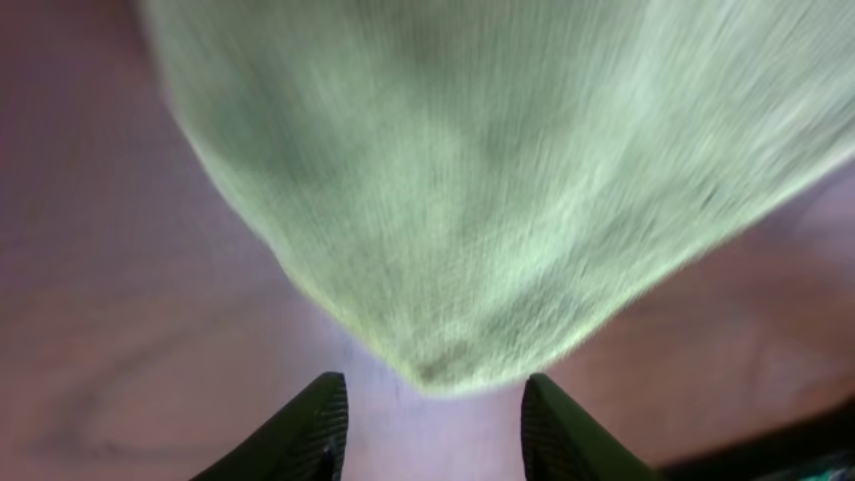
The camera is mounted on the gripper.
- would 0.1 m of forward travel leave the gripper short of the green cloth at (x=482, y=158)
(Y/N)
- N
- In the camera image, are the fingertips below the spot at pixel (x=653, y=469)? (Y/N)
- N
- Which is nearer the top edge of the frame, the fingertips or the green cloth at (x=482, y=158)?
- the green cloth at (x=482, y=158)
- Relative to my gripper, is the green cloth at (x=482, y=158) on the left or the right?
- right
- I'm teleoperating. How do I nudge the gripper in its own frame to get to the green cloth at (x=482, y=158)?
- right by 0.017 m / up by 0.035 m / forward by 0.064 m
